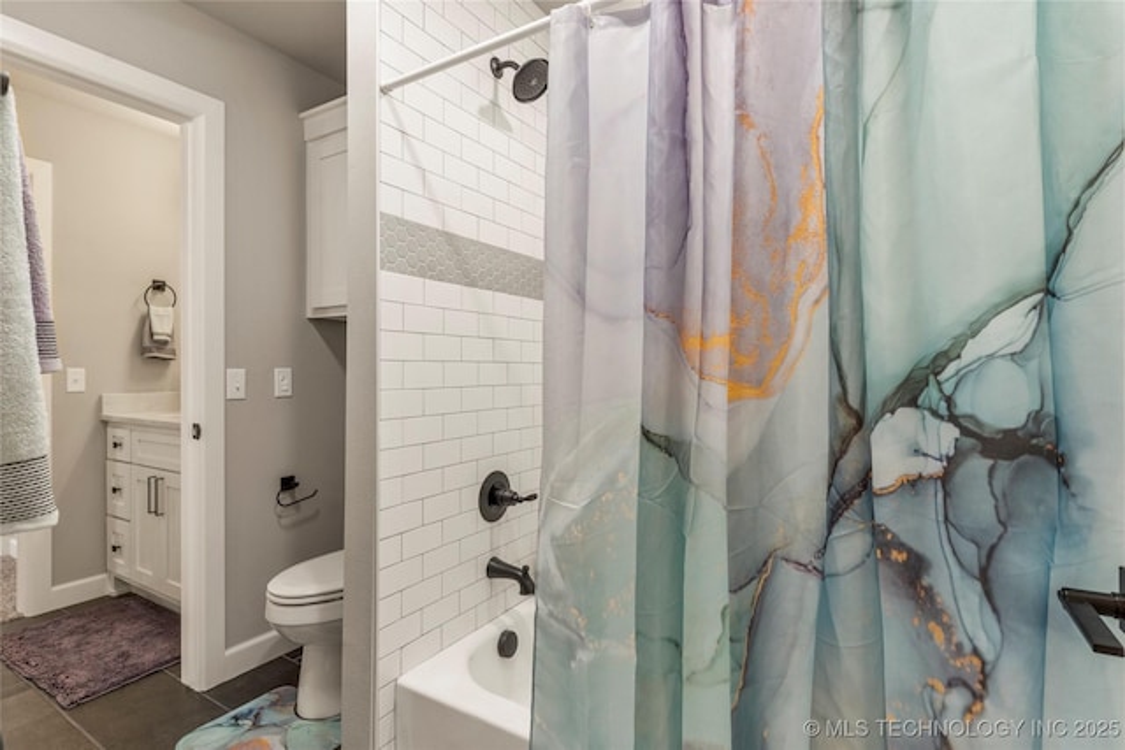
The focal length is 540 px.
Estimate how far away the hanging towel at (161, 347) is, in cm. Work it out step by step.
Opposite edges: (147, 315), (147, 359)
Real size ≈ 25.2 cm
Size in the image = 359 - 315 = 44 px
Distance from the camera = focal length · real size / size in the image = 540 · 25.2 / 44 = 309.3 cm
